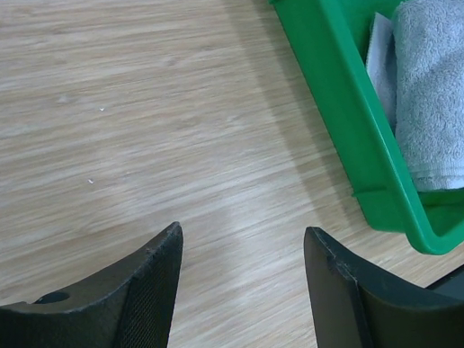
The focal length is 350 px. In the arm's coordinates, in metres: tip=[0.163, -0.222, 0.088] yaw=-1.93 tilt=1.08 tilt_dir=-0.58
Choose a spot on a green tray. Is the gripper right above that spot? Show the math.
Green tray: pixel (326, 10)
Spot straight below the gripper: (199, 239)
Gap right in the image ~ 0.052 m
Gap up in the image ~ 0.128 m
Image right, in the arm's axes = (cos(yaw), sin(yaw)) = (cos(-1.93), sin(-1.93)) = (-0.352, -0.936)
Image up, in the arm's axes = (-sin(yaw), cos(yaw)) = (0.936, -0.352)
Move = gap right * image right + gap up * image up = 0.052 * (-0.352, -0.936) + 0.128 * (0.936, -0.352) = (0.102, -0.094) m
Target = tip + move = (0.163, -0.222) + (0.102, -0.094) = (0.265, -0.316) m
Distance to move = sqrt(0.102**2 + (-0.094)**2) = 0.139 m
Lined up (within 0.02 m)? 0.139 >= 0.02, so no
